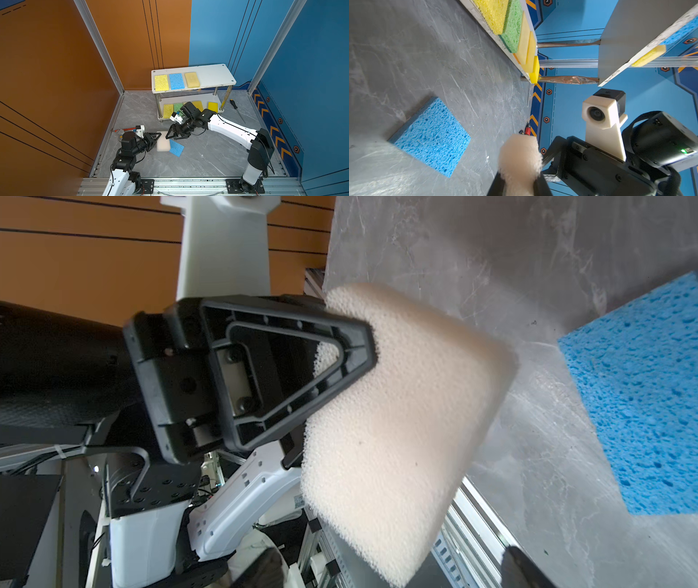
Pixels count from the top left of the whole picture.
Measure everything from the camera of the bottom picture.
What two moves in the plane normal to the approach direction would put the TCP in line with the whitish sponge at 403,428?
0.6 centimeters right, then 2.6 centimeters up

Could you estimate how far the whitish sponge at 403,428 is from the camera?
approx. 11.0 centimeters

